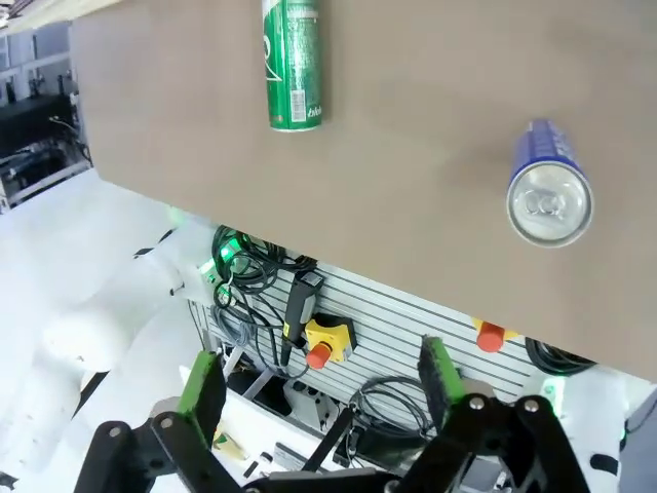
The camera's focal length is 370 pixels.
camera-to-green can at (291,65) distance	11.6 inches
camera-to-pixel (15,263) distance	44.0 inches
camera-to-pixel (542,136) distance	8.2 inches
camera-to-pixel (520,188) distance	7.1 inches
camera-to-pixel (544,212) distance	7.0 inches
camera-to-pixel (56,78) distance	97.7 inches
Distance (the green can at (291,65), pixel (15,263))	59.3 inches
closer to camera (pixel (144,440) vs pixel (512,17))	Pixel (144,440)
